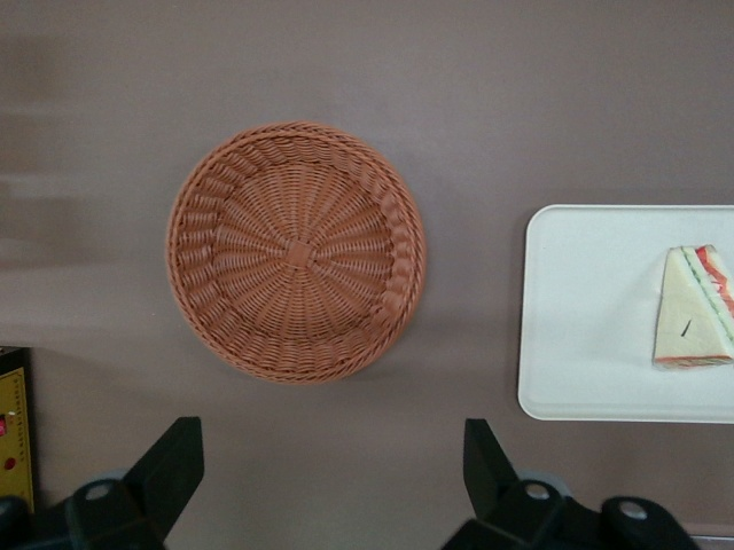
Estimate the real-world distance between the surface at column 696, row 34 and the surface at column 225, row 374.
Straight line: 68.3 cm.
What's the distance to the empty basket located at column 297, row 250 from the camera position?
I'd say 53.4 cm.
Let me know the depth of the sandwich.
Somewhere near 53.5 cm.
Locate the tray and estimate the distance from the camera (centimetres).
column 585, row 309, 54.0 cm
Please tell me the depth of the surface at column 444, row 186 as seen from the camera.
It's about 53.0 cm away.
